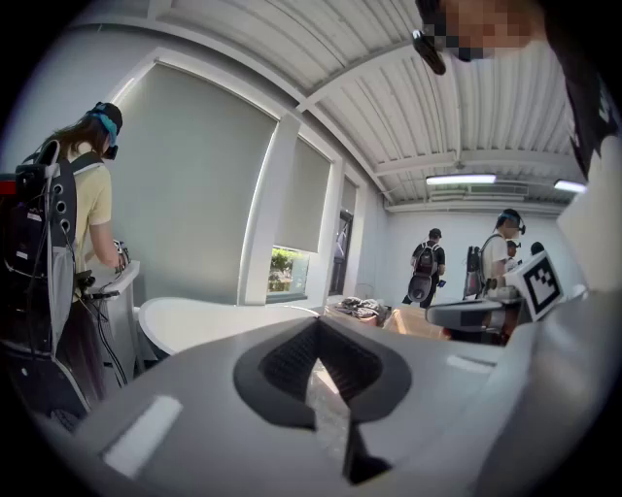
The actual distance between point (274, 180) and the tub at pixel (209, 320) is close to 130 cm.
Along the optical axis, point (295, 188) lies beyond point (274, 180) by 36 cm.
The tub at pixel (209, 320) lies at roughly 86 cm from the camera.
